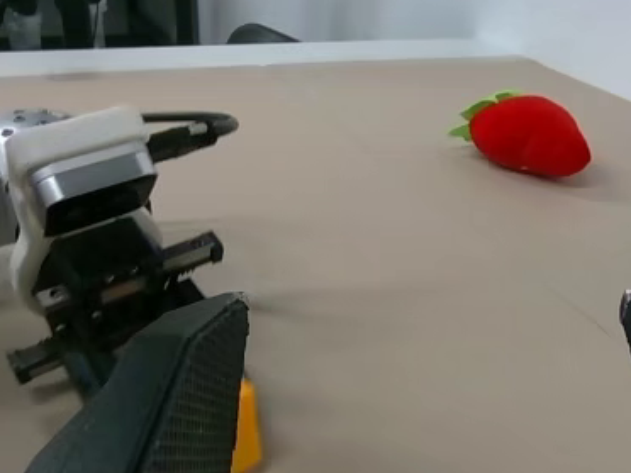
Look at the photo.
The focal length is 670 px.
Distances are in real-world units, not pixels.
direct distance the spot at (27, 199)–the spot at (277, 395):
128 millimeters.
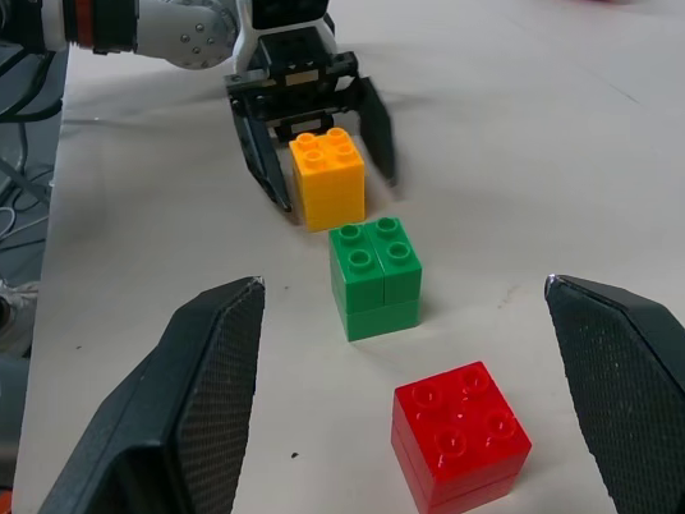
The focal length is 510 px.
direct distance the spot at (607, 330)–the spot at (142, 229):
237 millimeters.
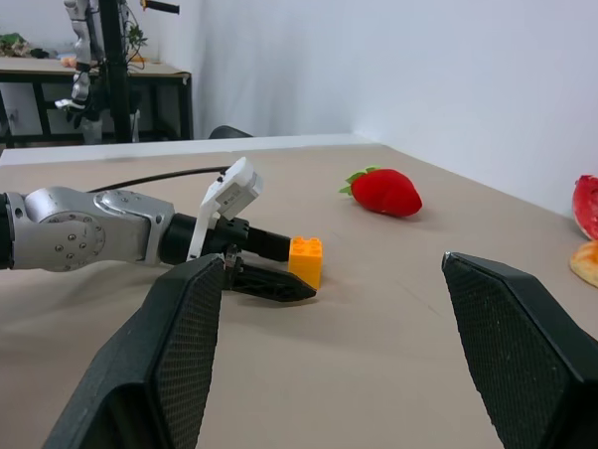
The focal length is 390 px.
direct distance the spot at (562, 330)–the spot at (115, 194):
329 millimeters.
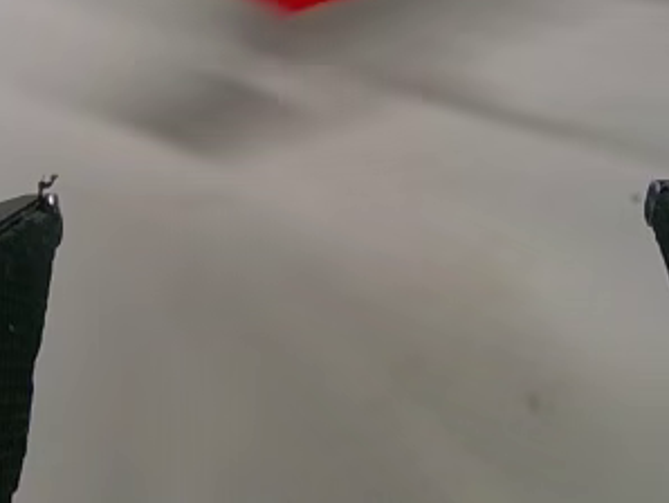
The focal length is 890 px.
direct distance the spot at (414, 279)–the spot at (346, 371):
34 millimeters.
